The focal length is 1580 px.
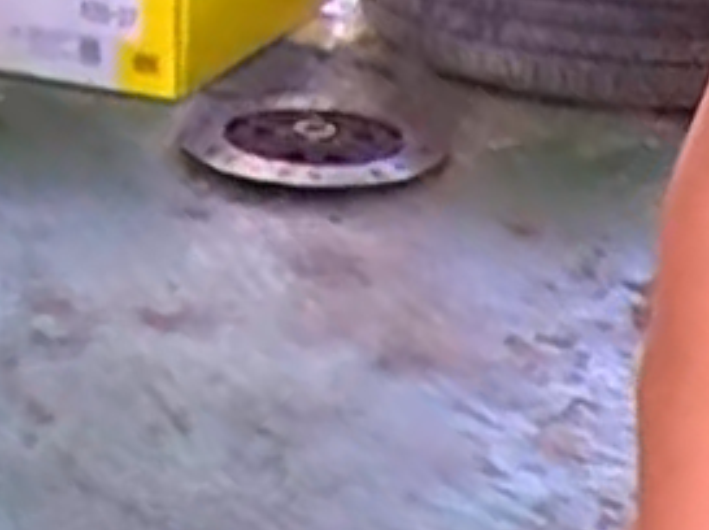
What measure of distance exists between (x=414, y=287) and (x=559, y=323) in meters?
0.107

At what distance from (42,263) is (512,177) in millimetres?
431

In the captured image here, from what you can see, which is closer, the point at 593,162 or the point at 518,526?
the point at 518,526

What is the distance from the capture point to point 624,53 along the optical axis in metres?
1.528

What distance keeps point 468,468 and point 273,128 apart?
565 mm

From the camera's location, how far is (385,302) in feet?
3.601

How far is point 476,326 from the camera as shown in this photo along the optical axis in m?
1.079

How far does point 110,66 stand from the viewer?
1.461m

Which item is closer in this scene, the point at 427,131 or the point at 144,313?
the point at 144,313

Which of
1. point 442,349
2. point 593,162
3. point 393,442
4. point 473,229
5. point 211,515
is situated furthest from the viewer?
point 593,162

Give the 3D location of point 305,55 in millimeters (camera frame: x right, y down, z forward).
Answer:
(-51, -220, 1672)

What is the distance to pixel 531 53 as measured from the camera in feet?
4.950

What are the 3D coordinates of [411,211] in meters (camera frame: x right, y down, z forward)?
(0.045, -0.042, 1.244)

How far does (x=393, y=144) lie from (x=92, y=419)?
0.565 meters

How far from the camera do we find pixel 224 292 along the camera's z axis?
1097 millimetres

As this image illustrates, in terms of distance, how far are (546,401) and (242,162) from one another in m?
0.430

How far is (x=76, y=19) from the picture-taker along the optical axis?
1481 millimetres

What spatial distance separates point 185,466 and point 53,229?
33.1cm

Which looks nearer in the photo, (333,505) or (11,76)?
(333,505)

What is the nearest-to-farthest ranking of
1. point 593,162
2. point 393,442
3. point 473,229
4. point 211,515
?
point 211,515
point 393,442
point 473,229
point 593,162

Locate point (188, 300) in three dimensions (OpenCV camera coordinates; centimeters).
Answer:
(-11.2, 2.4, 107.9)

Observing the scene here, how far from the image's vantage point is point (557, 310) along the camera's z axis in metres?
1.113

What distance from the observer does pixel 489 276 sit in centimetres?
115.0
